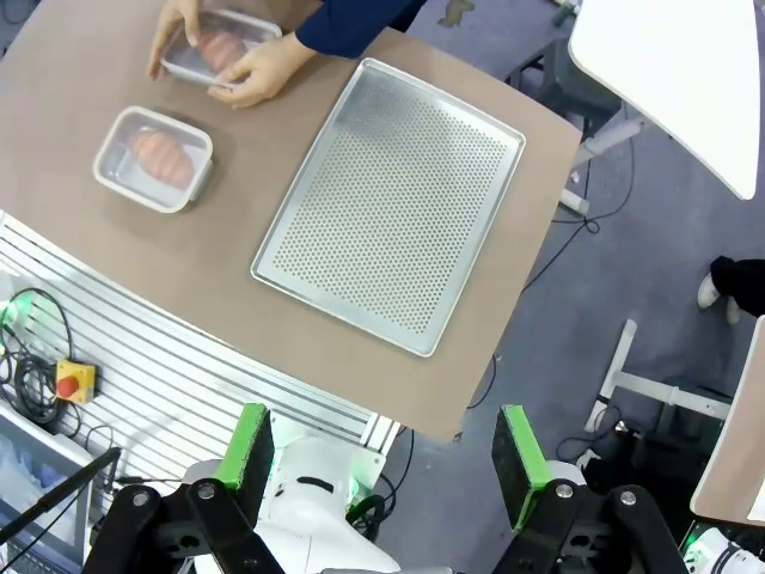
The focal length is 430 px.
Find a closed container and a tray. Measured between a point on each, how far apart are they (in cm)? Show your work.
Closed container: at (155, 158), depth ≈ 58.6 cm
Tray: at (395, 203), depth ≈ 66.3 cm
Offset across the image ≈ 37.8 cm
Depth offset = 66.3 - 58.6 = 7.7 cm
Distance = √(offset across the image² + depth offset²) = √(37.8² + 7.7²) = 38.6 cm
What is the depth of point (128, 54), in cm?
60.9
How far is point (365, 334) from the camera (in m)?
0.66
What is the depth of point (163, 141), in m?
0.59
